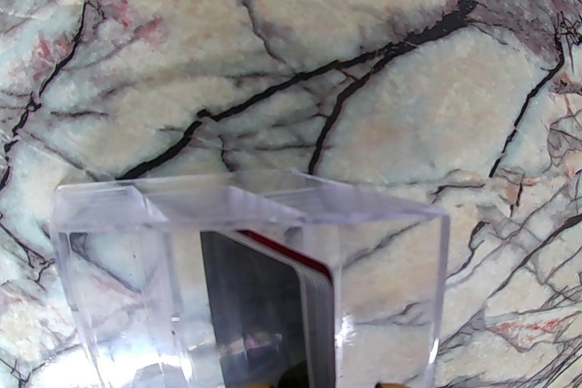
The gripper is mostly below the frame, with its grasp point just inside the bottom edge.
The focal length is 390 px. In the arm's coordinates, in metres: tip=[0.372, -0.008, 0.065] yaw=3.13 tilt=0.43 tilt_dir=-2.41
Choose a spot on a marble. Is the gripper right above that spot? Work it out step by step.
Marble: pixel (412, 39)
Spot straight below the gripper: (339, 371)
Gap right in the image ≈ 0.059 m
Gap up in the image ≈ 0.094 m
Image right, in the arm's axes = (cos(yaw), sin(yaw)) = (cos(3.13), sin(3.13)) = (-1.000, 0.012)
Image up, in the arm's axes = (-sin(yaw), cos(yaw)) = (-0.012, -1.000)
Move = gap right × image right + gap up × image up = 0.059 × (-1.000, 0.012) + 0.094 × (-0.012, -1.000) = (-0.060, -0.093) m
Goal = tip + move = (0.372, -0.008) + (-0.060, -0.093) = (0.312, -0.101) m
Distance to move = √((-0.060)² + (-0.093)²) = 0.111 m
Lined up (within 0.02 m)? 0.111 ≥ 0.02, so no
